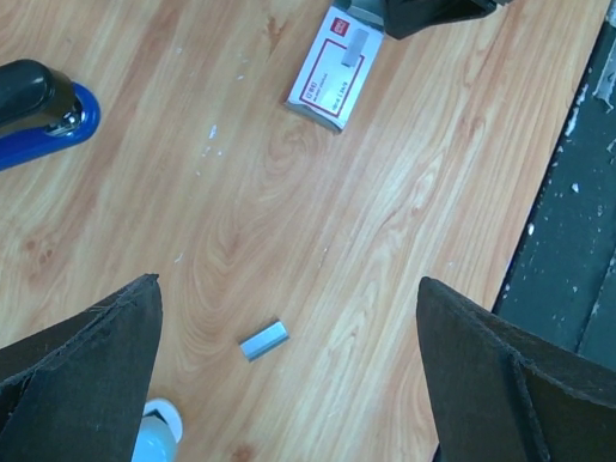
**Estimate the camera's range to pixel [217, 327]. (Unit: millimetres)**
312 millimetres.

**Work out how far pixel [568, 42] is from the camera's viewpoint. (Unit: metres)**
0.359 metres.

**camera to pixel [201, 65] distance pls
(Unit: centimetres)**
31.5 centimetres.

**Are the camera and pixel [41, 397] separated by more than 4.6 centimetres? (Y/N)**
Y.

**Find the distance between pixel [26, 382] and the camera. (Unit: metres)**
0.073 metres.

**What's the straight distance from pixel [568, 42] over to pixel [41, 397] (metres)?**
0.391 metres.

